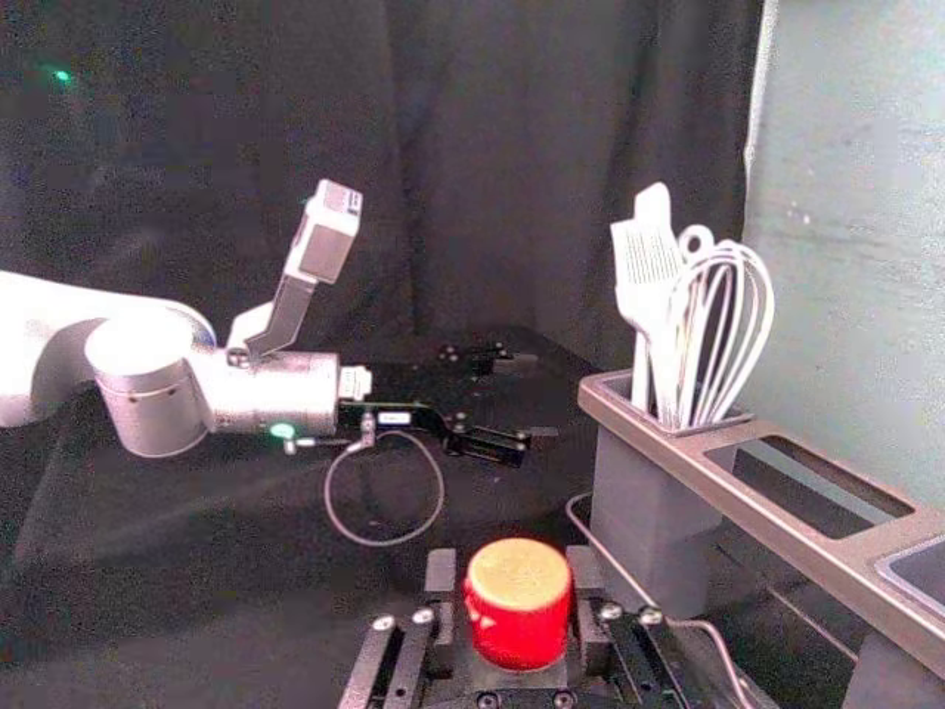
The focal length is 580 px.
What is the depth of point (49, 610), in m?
0.376
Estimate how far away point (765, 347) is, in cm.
86.7
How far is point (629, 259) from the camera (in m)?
0.274
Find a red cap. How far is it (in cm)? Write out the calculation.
Position in the image: (517, 587)
Opposite edges: (517, 539), (517, 669)
Apparent span = 669 − 539 = 130 px
True span ≈ 3.0 cm
Distance from the camera = focal length × true span ÷ apparent span = 580 × 3.0 ÷ 130 = 13.4 cm
